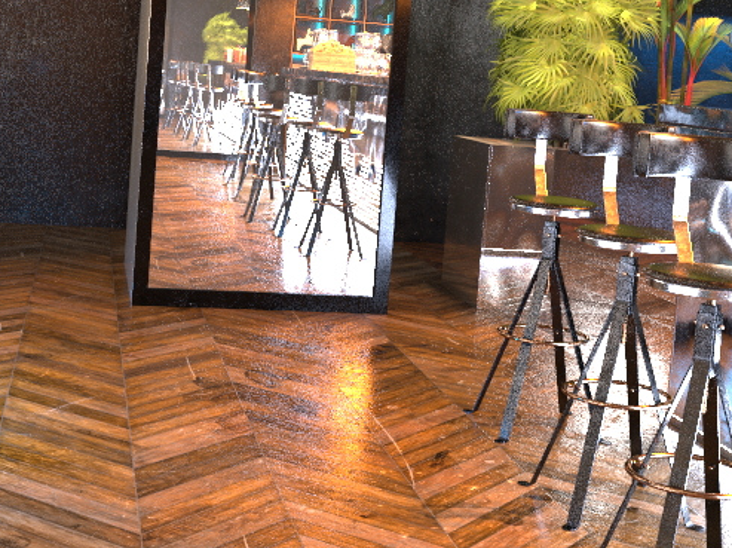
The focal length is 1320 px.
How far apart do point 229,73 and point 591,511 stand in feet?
10.5

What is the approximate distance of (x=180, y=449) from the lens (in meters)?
4.12

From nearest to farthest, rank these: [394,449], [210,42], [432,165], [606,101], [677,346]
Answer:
1. [394,449]
2. [677,346]
3. [210,42]
4. [606,101]
5. [432,165]

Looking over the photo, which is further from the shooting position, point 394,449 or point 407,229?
point 407,229

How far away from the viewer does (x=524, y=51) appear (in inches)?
272

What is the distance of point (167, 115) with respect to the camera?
6238mm

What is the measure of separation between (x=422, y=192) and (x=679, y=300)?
4.67 metres

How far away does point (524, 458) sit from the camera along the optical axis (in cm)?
431

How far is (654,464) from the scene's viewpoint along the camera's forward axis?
4350mm

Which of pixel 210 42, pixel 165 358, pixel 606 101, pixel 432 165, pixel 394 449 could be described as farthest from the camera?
pixel 432 165

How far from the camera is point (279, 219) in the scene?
21.1 feet

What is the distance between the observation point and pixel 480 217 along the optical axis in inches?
273

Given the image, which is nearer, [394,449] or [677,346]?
[394,449]

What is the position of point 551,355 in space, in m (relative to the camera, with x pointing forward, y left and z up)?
(5.92, -0.83, -0.36)

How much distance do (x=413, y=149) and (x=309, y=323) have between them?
3344 millimetres

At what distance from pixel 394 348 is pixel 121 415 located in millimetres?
1672

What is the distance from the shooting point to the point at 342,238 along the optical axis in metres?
6.52

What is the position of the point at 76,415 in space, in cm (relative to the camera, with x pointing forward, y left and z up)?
(441, 95, -46)

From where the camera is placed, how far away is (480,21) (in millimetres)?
9276

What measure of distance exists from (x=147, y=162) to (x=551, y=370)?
7.01ft

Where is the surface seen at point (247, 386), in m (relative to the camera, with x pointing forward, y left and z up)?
(4.95, 0.44, -0.42)

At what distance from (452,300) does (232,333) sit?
1658mm
